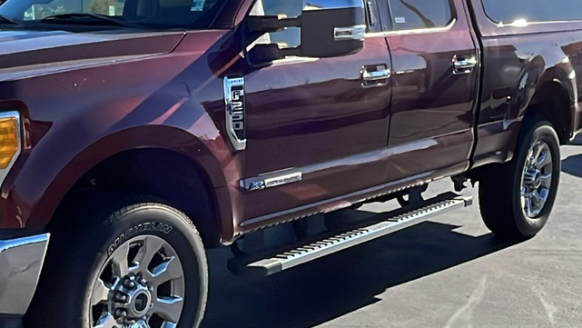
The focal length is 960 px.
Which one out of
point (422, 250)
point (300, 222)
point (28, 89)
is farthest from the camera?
point (422, 250)

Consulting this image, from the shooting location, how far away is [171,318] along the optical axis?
403cm

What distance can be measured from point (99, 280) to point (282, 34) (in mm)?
1555

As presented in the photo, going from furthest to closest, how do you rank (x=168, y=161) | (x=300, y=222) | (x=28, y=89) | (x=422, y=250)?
(x=422, y=250)
(x=300, y=222)
(x=168, y=161)
(x=28, y=89)

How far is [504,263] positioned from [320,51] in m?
2.73

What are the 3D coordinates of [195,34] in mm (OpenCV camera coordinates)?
(-419, -566, 4223)

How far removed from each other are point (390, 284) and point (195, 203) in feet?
6.64

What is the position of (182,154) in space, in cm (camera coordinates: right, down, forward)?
(-47, -4, 409)

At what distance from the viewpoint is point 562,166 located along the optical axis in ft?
36.6

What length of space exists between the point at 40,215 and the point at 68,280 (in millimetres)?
273

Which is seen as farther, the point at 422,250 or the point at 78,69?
the point at 422,250

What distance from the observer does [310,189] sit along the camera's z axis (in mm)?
4825

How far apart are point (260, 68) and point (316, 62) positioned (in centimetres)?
42

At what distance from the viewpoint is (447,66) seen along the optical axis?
5.78 m

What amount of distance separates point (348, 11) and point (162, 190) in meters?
1.13

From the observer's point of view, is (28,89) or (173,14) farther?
(173,14)

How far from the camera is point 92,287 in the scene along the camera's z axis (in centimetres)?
364

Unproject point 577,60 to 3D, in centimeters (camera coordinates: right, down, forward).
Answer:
(201, -73, 735)

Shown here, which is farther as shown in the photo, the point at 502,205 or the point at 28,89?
the point at 502,205

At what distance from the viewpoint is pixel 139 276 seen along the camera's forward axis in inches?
153

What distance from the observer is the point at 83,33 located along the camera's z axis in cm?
428

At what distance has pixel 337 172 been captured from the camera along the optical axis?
4991mm

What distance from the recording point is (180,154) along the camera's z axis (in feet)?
13.4
